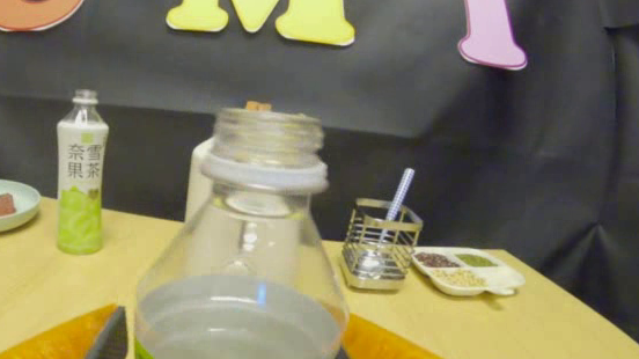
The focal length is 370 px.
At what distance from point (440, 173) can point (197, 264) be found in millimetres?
677

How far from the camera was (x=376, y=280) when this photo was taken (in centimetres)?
43.6

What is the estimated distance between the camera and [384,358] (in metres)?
0.110

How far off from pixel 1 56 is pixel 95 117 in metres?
0.471

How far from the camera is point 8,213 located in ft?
1.287

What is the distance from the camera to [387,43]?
66.6cm

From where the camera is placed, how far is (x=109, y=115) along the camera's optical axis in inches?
23.60

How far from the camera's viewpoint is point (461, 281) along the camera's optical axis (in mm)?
461

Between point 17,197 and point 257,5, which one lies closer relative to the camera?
point 17,197

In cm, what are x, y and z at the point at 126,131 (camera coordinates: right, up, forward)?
(-34.7, 10.1, 61.0)

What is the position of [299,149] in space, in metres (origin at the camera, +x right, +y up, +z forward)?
(-0.005, 0.009, 0.103)

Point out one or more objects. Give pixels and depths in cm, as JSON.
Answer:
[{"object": "upright bottle", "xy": [228, 351], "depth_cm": 8.7}]

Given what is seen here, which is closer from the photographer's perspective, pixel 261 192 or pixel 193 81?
pixel 261 192

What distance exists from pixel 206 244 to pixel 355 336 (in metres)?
0.071

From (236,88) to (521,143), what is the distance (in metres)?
0.612

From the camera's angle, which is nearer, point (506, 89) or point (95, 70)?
point (95, 70)

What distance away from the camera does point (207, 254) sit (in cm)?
9.8

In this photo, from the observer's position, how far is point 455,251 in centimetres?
58.0
